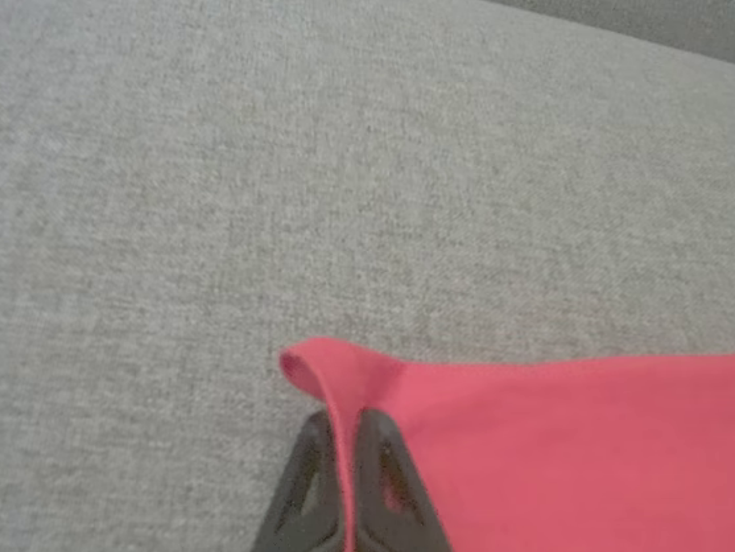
Give me the range from the camera to the point at (323,247).
Answer: The point at (323,247) has a depth from the camera of 0.133 meters.
Give me the range from the camera to the point at (374,281).
Answer: The point at (374,281) has a depth from the camera of 0.130 meters.
Give me the range from the camera to the point at (575,13).
Answer: The point at (575,13) has a depth from the camera of 0.372 meters.
Give me the range from the camera to the point at (230,380).
Answer: The point at (230,380) has a depth from the camera of 0.109 meters.
Give me the range from the camera to the point at (118,118).
Answer: The point at (118,118) has a depth from the camera of 0.145 meters.
Give me the range from the camera to the point at (500,314).
Answer: The point at (500,314) has a depth from the camera of 0.132 meters.
Are the camera and the point at (483,351) separated by more than 0.3 meters? True or false?
Answer: False
